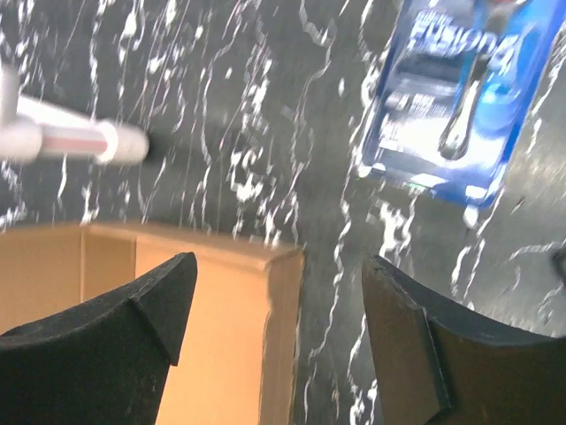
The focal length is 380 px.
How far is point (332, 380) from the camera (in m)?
0.32
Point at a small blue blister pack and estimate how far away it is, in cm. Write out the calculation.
Position in the image: (469, 52)
Endpoints: (385, 63), (528, 108)
Size in pixels = √((528 - 385)² + (108 - 63)²) = 150 px
True size ≈ 10.3 cm
Distance from the camera = focal length × true size / size in pixels = 380 × 10.3 / 150 = 26.1 cm
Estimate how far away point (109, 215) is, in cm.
39.6
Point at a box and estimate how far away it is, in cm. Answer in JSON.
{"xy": [3, 279], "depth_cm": 27.1}
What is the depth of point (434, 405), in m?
0.07
